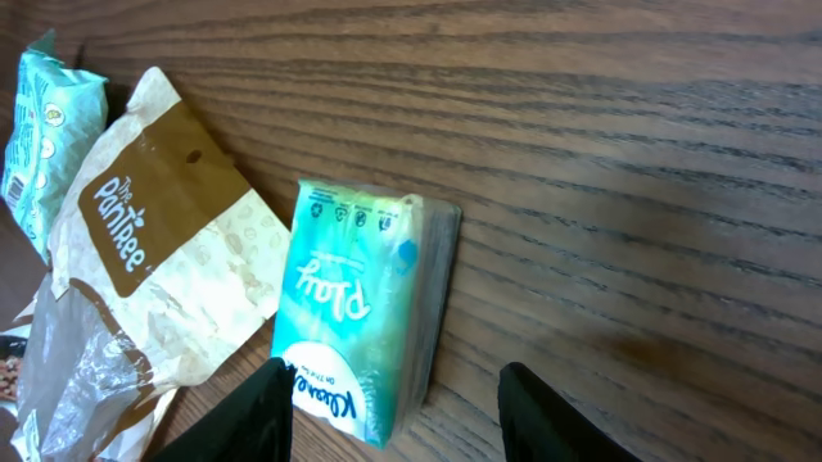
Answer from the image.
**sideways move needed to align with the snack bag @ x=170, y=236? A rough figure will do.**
To be in line with the snack bag @ x=170, y=236, the fingertips should slide 9 centimetres left.

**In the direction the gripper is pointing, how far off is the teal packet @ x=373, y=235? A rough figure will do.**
Ignoring sideways offset, the teal packet @ x=373, y=235 is ahead of the fingertips along the tool axis by 4 centimetres.

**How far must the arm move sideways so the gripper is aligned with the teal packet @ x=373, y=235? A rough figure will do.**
The left/right displacement of the teal packet @ x=373, y=235 relative to the tool tip is 1 centimetre left.

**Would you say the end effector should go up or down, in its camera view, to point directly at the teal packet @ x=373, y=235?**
In this camera frame, the fingers aim at the teal packet @ x=373, y=235 once they move up.

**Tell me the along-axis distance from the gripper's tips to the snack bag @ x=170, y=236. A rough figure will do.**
Measured along the approach axis, the fingertips are short of the snack bag @ x=170, y=236 by 8 centimetres.

